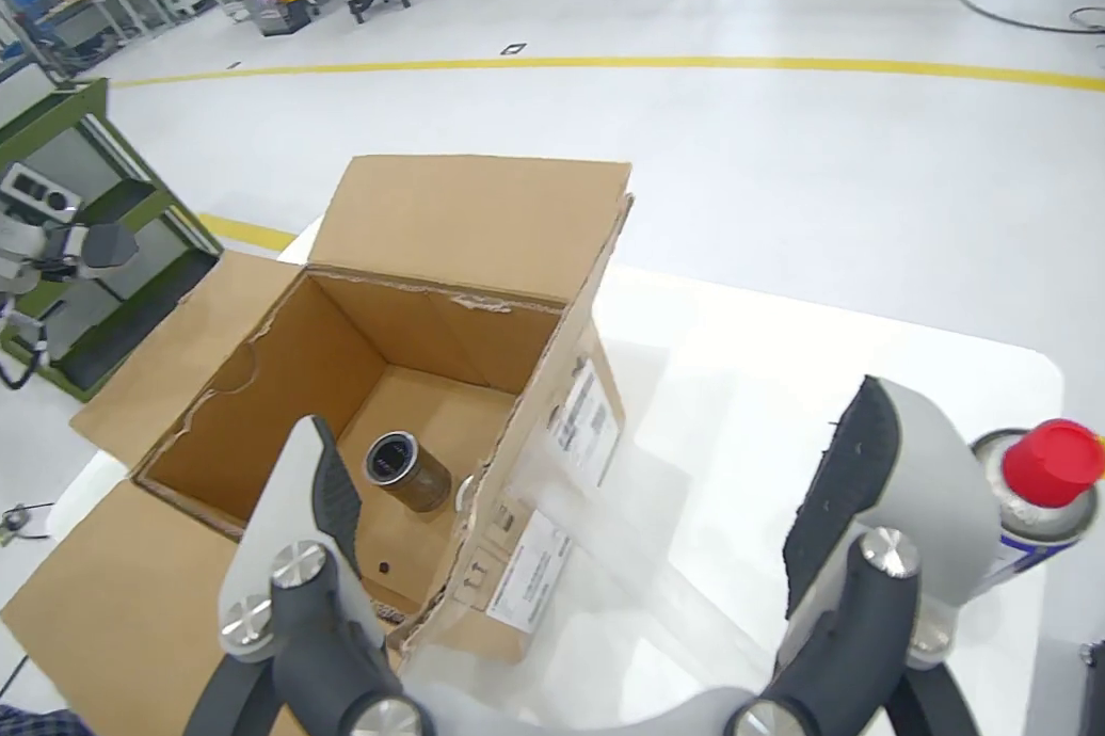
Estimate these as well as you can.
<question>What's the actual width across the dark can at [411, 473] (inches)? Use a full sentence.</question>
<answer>The real-world width of the dark can at [411, 473] is close to 1.8 inches.</answer>
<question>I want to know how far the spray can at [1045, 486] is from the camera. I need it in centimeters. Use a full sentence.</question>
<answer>The spray can at [1045, 486] lies at roughly 21.5 centimeters from the camera.</answer>
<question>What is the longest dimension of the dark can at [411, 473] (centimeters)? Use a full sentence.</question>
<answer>Taking its longest dimension, the dark can at [411, 473] measures about 8.2 centimeters.</answer>
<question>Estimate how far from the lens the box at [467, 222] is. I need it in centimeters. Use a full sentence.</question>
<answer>The box at [467, 222] lies at roughly 41.5 centimeters from the camera.</answer>
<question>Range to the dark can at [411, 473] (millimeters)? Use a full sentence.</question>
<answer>In camera coordinates, the dark can at [411, 473] has a depth of 426 millimeters.</answer>
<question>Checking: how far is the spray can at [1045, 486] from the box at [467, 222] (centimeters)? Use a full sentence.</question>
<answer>The direct distance between the spray can at [1045, 486] and the box at [467, 222] works out to 41.1 centimeters.</answer>
